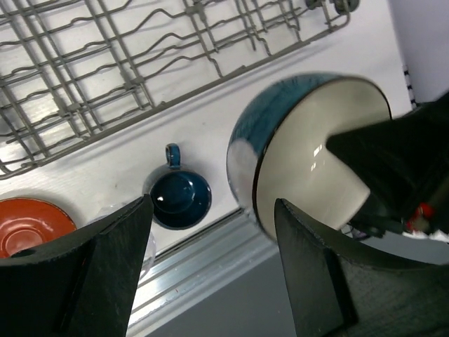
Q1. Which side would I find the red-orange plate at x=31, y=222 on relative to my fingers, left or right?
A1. I'd say left.

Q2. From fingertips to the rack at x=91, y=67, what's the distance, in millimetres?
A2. roughly 284 mm

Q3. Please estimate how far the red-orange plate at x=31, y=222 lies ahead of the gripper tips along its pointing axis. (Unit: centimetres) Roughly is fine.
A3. I'd say 7 cm.

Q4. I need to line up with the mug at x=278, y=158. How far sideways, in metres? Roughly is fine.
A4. My estimate is 0.05 m right.

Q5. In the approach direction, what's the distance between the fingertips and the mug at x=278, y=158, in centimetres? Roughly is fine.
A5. Something like 6 cm.

